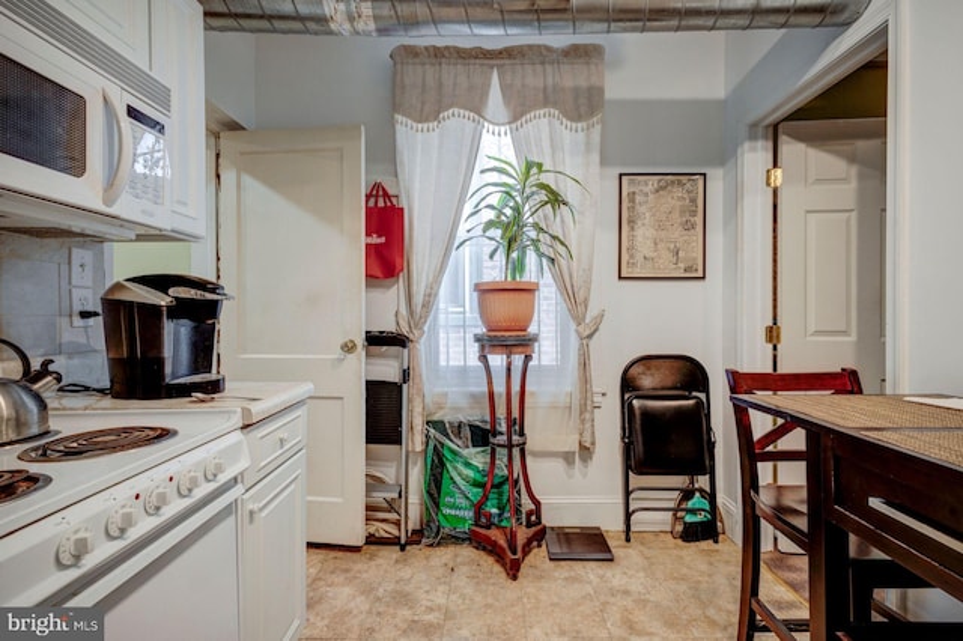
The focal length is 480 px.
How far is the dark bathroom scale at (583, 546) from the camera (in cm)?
244.9
